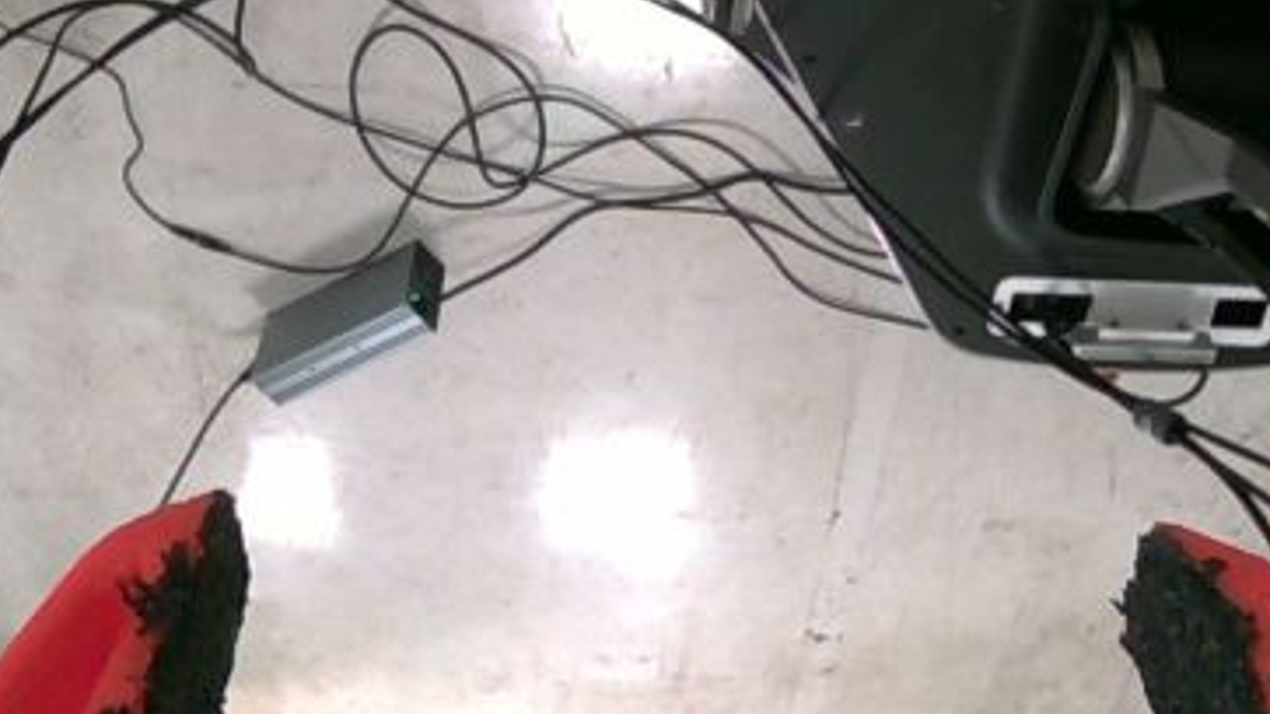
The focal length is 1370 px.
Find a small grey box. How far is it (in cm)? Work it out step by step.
Position in the image: (386, 302)
Edges: (252, 370), (443, 275)
Size in the image = √((443 − 252)² + (370 − 275)²) = 213 px
Physical size ≈ 21.7 cm
Distance from the camera = focal length × physical size ÷ size in the image = 1370 × 21.7 ÷ 213 = 139.6 cm
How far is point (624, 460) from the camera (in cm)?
160.8
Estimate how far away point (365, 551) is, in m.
1.74
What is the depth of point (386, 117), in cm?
130.4
